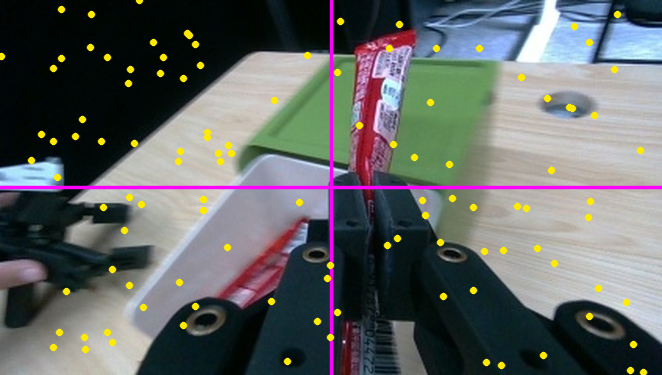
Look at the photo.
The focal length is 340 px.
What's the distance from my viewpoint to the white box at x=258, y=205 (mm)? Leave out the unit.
248
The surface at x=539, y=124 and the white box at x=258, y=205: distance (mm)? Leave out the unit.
305
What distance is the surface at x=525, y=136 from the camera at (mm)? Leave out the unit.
350
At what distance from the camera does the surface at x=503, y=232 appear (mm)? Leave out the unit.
283
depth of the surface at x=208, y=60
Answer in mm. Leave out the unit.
1101
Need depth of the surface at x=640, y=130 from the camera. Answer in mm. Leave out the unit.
319
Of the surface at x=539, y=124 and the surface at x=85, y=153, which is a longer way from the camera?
surface at x=85, y=153
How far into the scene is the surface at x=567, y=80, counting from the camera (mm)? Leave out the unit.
393
